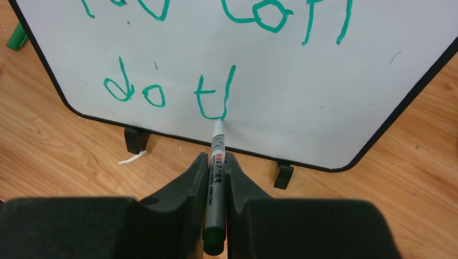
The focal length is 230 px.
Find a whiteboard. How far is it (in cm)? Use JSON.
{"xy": [207, 59], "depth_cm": 17.1}
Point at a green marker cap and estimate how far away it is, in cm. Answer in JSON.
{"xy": [214, 234], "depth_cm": 9.4}
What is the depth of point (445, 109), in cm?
27.1
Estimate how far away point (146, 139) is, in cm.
25.9
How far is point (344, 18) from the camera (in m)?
0.13
